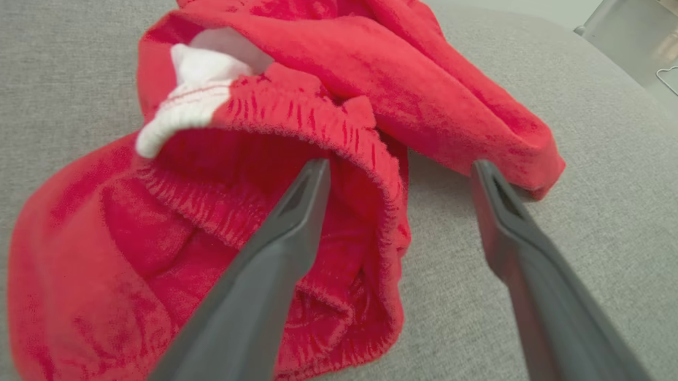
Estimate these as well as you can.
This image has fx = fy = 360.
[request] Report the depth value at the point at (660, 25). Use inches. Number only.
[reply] 81.5
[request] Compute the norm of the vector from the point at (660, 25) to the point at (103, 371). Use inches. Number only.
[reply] 129.0
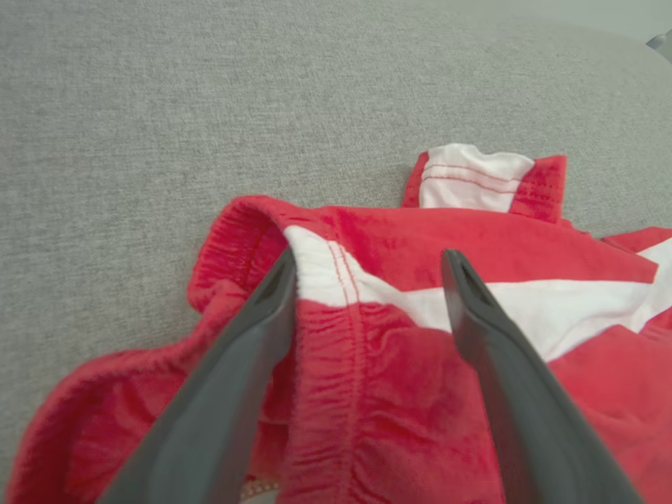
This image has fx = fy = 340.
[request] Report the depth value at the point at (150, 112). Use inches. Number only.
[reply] 5.5
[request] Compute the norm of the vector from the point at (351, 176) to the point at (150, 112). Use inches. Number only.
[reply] 3.4
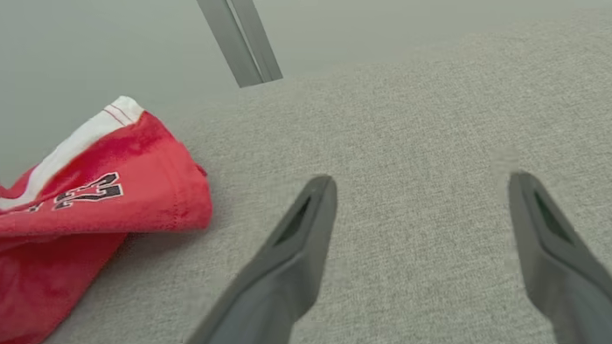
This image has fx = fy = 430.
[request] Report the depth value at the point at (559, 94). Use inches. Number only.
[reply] 10.1
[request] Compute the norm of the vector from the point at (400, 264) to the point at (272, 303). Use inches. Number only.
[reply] 5.2
